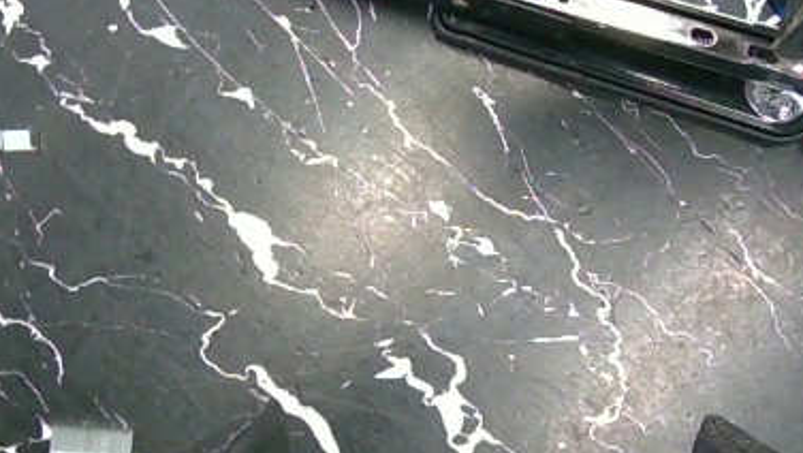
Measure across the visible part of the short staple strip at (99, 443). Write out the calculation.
True size ≈ 2.9 cm
Edges: (49, 439), (132, 447)
Apparent size = √((132 − 49)² + (447 − 439)²) = 83 px
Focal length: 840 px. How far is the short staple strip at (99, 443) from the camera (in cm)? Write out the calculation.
Depth = focal length × true size / apparent size = 840 × 2.9 / 83 = 29.3 cm
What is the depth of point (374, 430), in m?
0.32
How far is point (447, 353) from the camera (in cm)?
31.9
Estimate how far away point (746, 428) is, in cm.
33.7
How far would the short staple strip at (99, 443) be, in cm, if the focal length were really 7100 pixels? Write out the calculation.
Depth = focal length × true size / apparent size = 7100 × 2.9 / 83 = 248.1 cm
